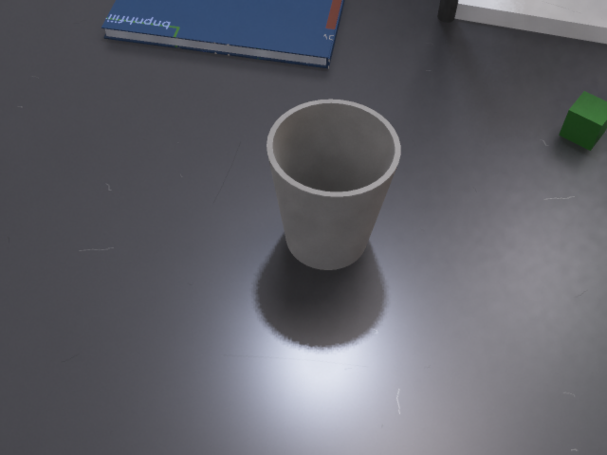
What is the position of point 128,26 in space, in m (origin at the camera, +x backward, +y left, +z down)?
(-0.553, 0.125, -0.144)

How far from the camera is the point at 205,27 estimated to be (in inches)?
21.79

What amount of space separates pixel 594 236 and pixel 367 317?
5.88 inches

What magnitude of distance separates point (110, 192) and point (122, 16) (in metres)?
0.160

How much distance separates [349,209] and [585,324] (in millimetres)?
150

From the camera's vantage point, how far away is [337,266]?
1.433ft

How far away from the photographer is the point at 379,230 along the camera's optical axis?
457 millimetres

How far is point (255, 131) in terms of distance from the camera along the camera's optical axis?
0.505m

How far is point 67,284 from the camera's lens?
16.89 inches

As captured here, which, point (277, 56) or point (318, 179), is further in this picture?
point (277, 56)

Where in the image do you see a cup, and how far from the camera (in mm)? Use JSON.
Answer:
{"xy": [336, 164], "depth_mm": 441}

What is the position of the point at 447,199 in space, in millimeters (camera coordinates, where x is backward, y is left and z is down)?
(-473, -88, -17)

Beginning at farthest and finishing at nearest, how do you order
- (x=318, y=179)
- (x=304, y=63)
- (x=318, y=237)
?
(x=304, y=63), (x=318, y=179), (x=318, y=237)

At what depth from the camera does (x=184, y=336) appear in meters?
0.411

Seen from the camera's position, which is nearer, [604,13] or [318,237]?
[318,237]

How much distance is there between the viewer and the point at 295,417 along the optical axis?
1.260 feet

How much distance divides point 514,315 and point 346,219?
0.368 feet

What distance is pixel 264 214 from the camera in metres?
0.463
